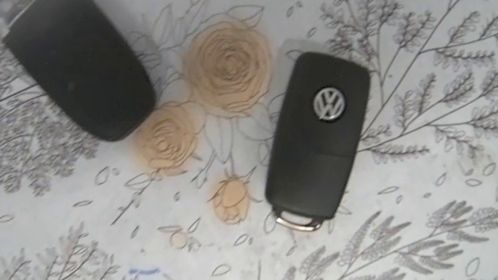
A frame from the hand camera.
The true width of the black car key at <326, 98> is 34 millimetres.
The estimated depth of the black car key at <326, 98> from the camera is 150 millimetres.
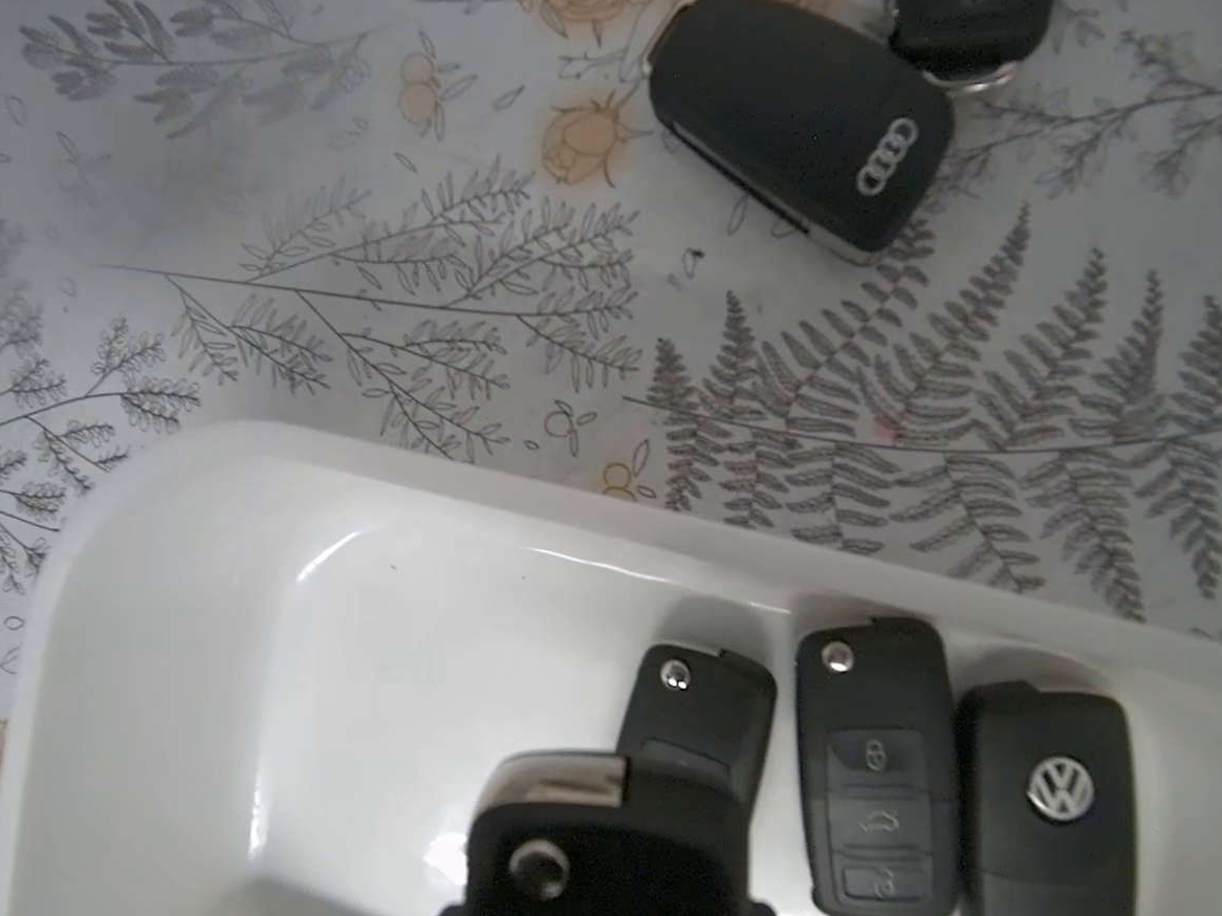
The estimated depth of the black car key at <792, 102> from the camera is 150 millimetres.
